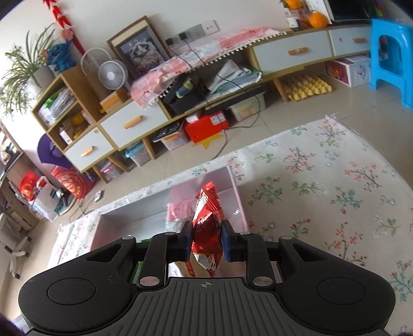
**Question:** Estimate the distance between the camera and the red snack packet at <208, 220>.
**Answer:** 12.9 centimetres.

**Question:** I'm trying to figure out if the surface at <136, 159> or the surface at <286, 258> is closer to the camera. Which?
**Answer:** The surface at <286, 258>.

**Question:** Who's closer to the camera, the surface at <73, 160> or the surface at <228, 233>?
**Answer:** The surface at <228, 233>.

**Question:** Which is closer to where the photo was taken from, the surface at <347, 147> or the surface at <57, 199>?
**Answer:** The surface at <347, 147>.

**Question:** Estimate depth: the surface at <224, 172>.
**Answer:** 27.1 centimetres.

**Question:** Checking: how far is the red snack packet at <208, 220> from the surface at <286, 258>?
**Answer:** 6.6 centimetres.

